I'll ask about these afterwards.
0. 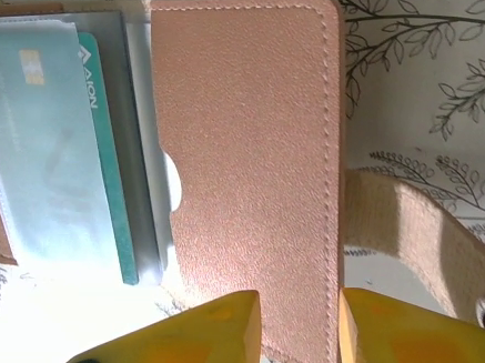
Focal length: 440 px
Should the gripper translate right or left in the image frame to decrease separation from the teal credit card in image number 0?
left
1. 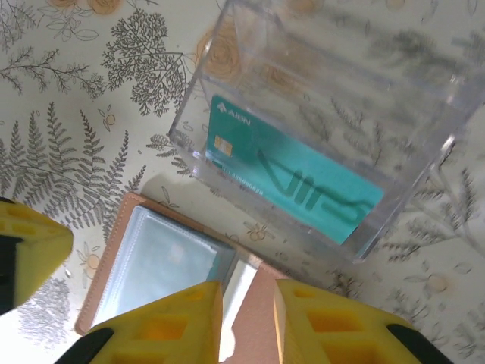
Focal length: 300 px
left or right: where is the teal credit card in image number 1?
right
